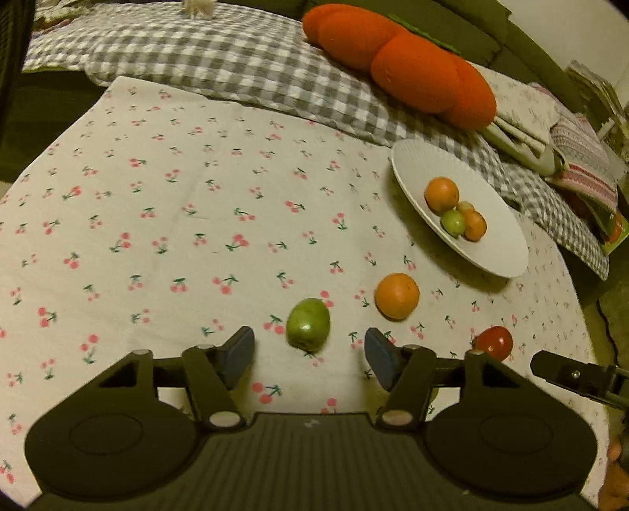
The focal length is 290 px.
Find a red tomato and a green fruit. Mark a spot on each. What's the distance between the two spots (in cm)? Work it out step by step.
Red tomato: at (493, 342), depth ≈ 21.1 cm
Green fruit: at (309, 324), depth ≈ 16.9 cm
Difference across the image ≈ 16.2 cm
Depth difference = 21.1 - 16.9 = 4.2 cm
Distance = √(difference across the image² + depth difference²) = √(16.2² + 4.2²) = 16.7 cm
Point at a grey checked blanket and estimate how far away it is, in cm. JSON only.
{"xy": [235, 59], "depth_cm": 30.1}
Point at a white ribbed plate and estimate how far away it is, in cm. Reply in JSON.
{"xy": [495, 251], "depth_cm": 30.3}
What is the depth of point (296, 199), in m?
0.260
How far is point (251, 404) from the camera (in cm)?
15.3
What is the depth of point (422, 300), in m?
0.243
